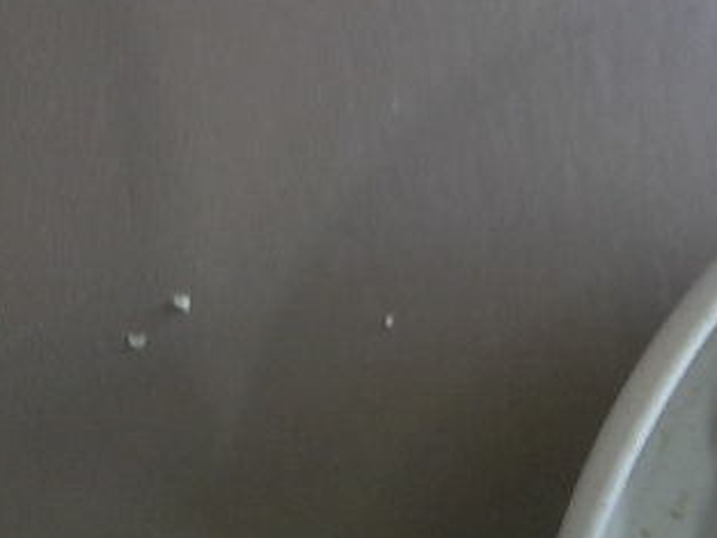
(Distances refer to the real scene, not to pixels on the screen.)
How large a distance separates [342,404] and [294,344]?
14mm

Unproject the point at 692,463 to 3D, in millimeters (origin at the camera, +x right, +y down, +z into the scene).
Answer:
(55, 32, 174)

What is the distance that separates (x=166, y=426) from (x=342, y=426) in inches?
1.16

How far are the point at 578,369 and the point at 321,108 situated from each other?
0.224 feet

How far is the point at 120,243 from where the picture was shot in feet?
0.557

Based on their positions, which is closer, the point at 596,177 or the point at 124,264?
the point at 124,264

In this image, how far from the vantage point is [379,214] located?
18.2cm

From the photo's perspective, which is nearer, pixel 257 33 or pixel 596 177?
pixel 257 33

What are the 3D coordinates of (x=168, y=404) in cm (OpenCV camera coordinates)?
(-3.0, 2.1, 17.5)

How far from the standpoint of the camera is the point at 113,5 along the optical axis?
165 mm

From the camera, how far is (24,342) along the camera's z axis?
0.168 meters

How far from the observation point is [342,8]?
175mm

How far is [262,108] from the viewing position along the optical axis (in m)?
0.174

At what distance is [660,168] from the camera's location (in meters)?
0.197

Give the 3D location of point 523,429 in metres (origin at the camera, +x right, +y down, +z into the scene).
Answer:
(0.030, 0.029, 0.195)

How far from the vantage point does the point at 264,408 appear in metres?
0.180

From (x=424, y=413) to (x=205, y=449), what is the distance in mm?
38

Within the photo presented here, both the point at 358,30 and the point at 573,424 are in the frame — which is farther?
the point at 573,424

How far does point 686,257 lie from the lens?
20.1 centimetres

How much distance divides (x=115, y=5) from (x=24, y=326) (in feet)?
0.166
